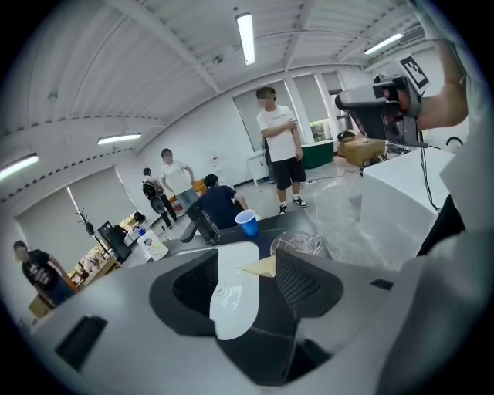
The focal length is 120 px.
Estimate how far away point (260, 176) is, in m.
2.90
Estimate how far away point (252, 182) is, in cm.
338.0
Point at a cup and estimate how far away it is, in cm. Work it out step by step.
Location: (245, 218)
Edge pixels: (244, 211), (249, 235)
Span in the image = √((249 - 244)² + (235 - 211)²) = 25 px
True span ≈ 8.9 cm
Depth = focal length × true span / span in the image = 120 × 8.9 / 25 = 42.7 cm
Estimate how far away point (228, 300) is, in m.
0.22
